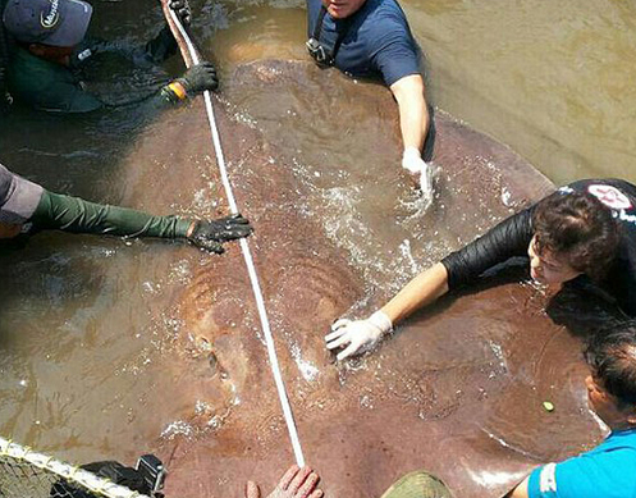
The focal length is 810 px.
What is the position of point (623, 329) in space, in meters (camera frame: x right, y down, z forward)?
(1.36, 0.36, 3.61)

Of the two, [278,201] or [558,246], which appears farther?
[278,201]

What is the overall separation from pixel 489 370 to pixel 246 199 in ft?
5.73

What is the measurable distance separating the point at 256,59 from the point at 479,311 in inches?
115

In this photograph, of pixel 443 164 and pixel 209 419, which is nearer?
pixel 209 419

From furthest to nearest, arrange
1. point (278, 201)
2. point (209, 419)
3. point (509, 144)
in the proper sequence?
point (509, 144)
point (278, 201)
point (209, 419)

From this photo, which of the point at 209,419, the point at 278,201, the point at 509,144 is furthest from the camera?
the point at 509,144

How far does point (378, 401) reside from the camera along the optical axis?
3865 mm

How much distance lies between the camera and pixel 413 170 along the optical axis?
4.97 m

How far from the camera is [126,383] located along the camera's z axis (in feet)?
14.2

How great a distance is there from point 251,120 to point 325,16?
1.19m

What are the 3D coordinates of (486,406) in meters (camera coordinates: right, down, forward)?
(0.82, 0.76, 3.93)

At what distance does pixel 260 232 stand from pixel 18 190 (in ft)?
4.65

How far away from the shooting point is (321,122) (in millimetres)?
5435

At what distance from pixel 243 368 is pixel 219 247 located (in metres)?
0.85

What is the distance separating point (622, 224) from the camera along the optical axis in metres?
4.05

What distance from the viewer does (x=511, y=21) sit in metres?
7.11

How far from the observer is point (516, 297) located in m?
4.37

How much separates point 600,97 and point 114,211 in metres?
3.99

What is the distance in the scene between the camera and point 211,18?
7.04 m

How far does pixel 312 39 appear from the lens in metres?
6.09

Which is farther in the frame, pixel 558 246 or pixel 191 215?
pixel 191 215

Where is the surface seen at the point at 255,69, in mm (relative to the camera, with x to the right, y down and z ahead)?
(-449, -1282, 5741)
